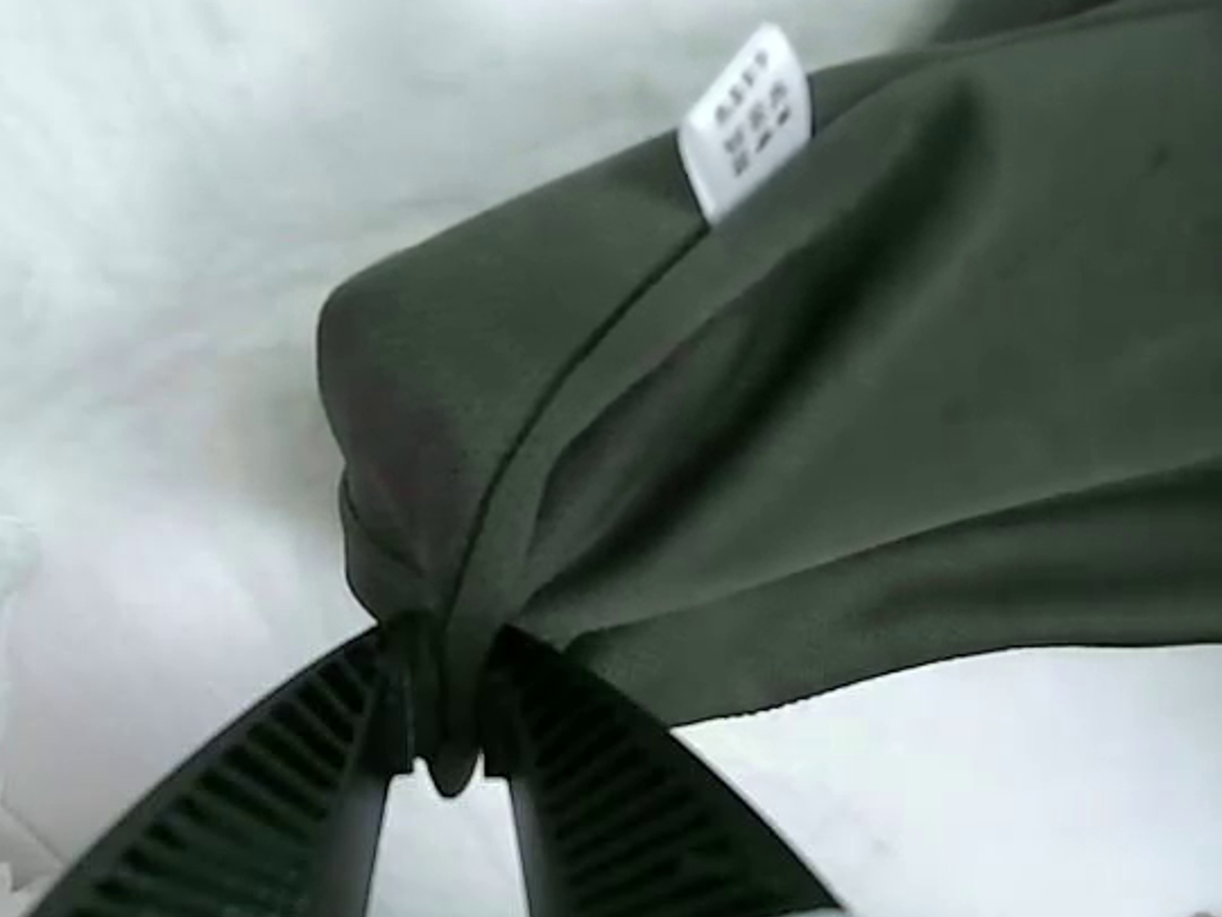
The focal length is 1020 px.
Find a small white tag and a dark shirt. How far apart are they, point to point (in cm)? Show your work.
Small white tag: pixel (745, 123), depth ≈ 13.3 cm
Dark shirt: pixel (870, 410), depth ≈ 15.4 cm
Difference across the image ≈ 4.3 cm
Depth difference = 15.4 − 13.3 = 2.1 cm
Total distance = √(difference across the image² + depth difference²) = √(4.3² + 2.1²) = 4.8 cm
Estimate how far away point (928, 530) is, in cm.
17.0
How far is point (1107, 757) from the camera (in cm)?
20.9
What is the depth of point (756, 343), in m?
0.150
